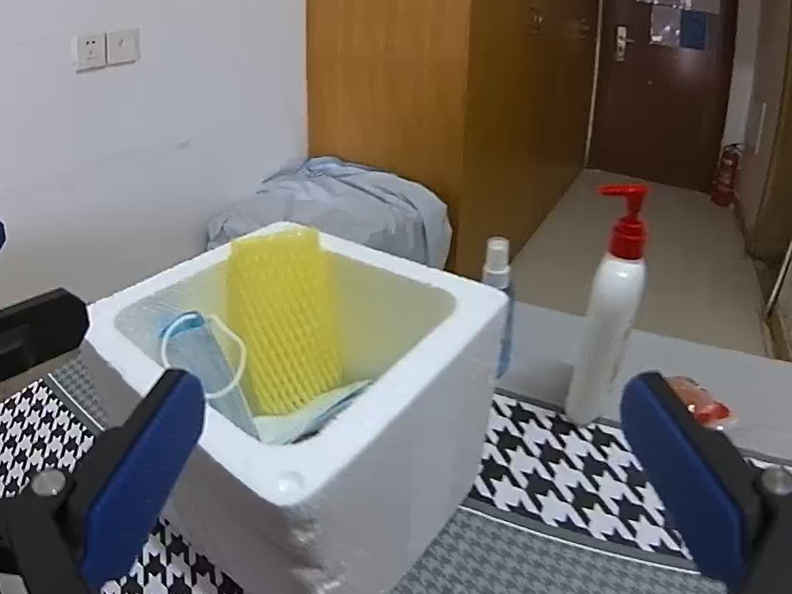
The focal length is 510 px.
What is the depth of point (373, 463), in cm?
17.8
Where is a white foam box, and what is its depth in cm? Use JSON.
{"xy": [317, 524], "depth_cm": 15.4}
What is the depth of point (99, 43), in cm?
96.6
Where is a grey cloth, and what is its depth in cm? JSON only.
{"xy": [376, 209], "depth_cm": 143.0}
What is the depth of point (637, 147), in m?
3.536
